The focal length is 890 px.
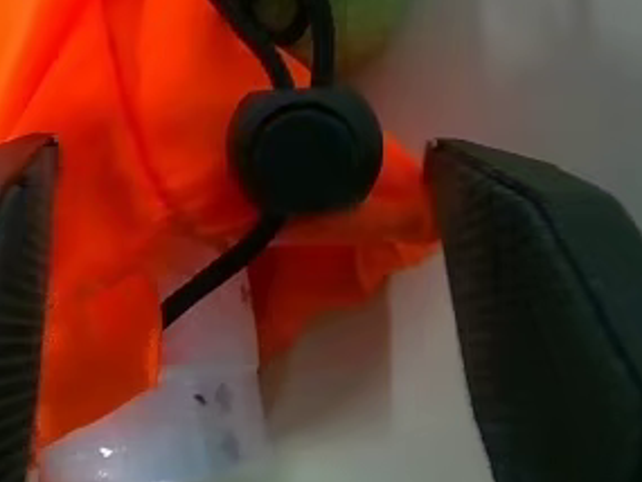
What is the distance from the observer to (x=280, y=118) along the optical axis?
98mm

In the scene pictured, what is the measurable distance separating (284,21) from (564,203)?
0.054 m

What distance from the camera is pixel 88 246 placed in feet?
0.368

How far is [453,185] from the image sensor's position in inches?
3.97

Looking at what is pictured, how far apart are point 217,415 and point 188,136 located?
4.2 cm

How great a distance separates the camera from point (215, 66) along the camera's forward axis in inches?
4.29

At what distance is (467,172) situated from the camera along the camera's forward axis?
96mm

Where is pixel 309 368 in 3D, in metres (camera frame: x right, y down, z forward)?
(-0.002, 0.018, 0.132)

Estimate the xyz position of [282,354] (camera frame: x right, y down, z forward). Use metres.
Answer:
(-0.006, 0.016, 0.135)

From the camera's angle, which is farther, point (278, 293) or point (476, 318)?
point (278, 293)

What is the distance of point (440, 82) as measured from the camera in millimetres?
125

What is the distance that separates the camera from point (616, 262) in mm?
75

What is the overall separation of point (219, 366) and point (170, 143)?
1.38 inches

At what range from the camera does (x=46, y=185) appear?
0.320ft

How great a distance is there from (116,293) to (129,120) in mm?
22

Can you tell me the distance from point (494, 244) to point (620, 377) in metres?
0.023

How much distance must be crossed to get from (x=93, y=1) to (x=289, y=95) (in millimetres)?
28

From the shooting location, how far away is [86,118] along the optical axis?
112 millimetres

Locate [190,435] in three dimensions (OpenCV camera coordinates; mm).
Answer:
(-18, 27, 127)
